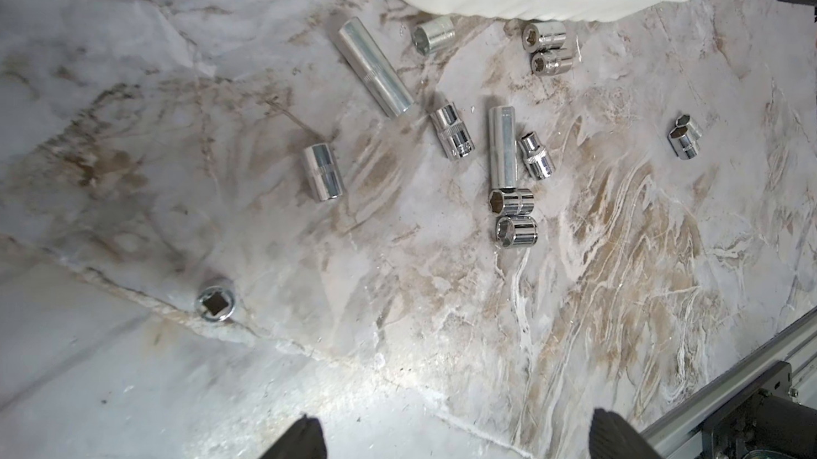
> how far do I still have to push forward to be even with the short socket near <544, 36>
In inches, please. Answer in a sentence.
The forward distance from the fingertips along the approach axis to the short socket near <544, 36> is 8in.
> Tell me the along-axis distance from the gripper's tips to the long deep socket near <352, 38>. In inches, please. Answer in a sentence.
Only counting the approach direction, the long deep socket near <352, 38> is forward of the fingertip plane by 5in.
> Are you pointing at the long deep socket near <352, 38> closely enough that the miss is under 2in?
No.
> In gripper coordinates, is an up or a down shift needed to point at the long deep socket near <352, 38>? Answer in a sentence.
In the tool frame, the vertical direction toward the long deep socket near <352, 38> is up.
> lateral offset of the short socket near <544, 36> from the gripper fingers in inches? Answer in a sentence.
For the fingers to line up with the short socket near <544, 36>, the hand should shift 2in to the right.
